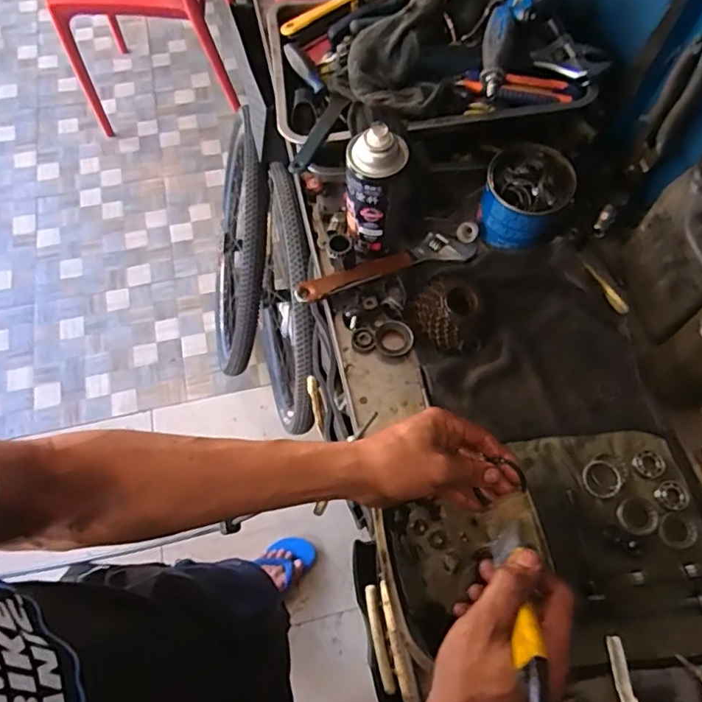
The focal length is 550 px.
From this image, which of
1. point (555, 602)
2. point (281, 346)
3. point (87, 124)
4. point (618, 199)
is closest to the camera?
point (555, 602)

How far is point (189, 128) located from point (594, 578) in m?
1.891

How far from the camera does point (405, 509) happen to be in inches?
21.78

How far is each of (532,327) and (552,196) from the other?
155 millimetres

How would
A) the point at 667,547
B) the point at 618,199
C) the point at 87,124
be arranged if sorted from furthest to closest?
the point at 87,124 > the point at 618,199 > the point at 667,547

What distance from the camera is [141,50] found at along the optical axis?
212.1 centimetres

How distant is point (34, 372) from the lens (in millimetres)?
1573

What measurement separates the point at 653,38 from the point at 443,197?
0.927 feet

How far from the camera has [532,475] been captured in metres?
0.573

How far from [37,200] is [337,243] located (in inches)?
63.68

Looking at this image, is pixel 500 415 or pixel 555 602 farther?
pixel 500 415

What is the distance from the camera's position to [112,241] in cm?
172.9

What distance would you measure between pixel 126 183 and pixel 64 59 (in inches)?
26.71

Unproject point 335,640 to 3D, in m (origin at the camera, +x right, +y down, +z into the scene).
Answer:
(-0.034, 0.671, 1.282)

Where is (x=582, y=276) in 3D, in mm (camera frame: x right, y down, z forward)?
(284, -91, 662)

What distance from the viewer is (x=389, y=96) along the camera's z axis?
647 mm

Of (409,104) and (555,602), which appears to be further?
(409,104)

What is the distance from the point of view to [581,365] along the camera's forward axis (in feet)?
2.086

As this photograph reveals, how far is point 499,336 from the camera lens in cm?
64.7

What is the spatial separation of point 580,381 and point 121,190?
163.8 centimetres

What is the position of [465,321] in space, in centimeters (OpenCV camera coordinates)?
(13.5, -3.4, 63.8)

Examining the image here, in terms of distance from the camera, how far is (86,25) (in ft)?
6.901

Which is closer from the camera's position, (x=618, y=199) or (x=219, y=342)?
(x=618, y=199)
